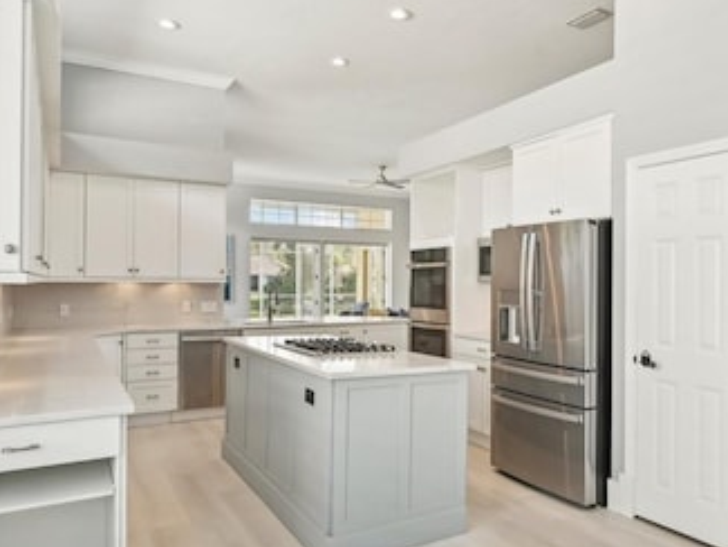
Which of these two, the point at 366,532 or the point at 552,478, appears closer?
the point at 366,532

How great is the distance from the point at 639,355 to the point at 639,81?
153cm

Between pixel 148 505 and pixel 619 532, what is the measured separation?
269 centimetres

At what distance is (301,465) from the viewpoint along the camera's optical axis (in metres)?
3.11

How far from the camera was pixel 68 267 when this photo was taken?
5.49 meters

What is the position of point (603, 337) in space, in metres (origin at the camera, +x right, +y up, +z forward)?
(1.44, -0.38, 3.40)

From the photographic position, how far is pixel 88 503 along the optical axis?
8.13 ft

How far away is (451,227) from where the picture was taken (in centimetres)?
551

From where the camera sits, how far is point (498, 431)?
4034mm

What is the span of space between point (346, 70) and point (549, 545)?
4.30 metres

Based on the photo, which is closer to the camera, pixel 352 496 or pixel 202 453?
pixel 352 496

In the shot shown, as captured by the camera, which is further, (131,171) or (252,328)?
(252,328)

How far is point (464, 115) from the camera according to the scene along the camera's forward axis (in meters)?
7.00

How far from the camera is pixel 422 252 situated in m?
5.73

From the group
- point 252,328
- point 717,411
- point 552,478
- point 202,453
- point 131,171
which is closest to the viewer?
point 717,411

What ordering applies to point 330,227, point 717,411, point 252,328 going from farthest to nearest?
point 330,227
point 252,328
point 717,411

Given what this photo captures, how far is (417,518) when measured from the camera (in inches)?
117

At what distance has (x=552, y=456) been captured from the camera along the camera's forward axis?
3.55m

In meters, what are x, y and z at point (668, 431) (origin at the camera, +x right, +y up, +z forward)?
(1.63, -0.84, 3.01)

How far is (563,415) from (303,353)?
5.34 ft

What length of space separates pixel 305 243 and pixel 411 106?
5031 millimetres

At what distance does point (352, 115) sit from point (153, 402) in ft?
12.4

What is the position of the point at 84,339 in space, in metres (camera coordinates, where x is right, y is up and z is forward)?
(-2.11, -0.51, 4.66)
